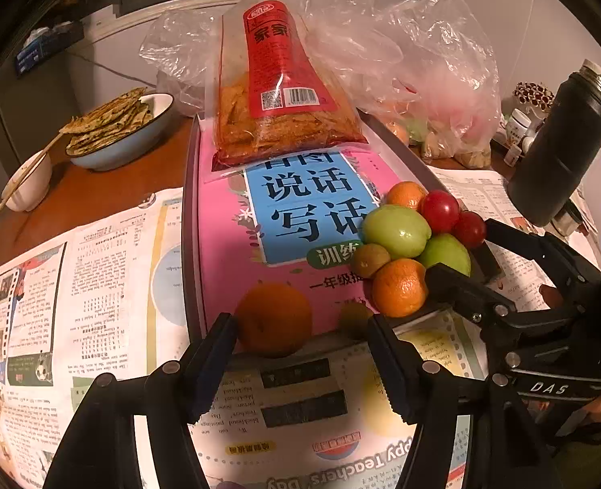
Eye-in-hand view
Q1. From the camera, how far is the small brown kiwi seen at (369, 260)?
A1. The camera is 16.1 cm from the small brown kiwi seen at (369, 260).

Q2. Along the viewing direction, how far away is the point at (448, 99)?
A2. Somewhere near 23.9 cm.

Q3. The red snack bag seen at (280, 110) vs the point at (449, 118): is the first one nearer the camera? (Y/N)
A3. Y.

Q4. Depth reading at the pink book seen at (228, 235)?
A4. It's 19.3 cm away.

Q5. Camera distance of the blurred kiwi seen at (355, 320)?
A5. Somewhere near 13.7 cm.

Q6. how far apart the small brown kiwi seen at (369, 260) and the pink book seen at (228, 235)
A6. About 10.9 cm, straight-line.

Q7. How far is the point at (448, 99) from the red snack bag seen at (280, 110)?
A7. Just about 21.6 cm.

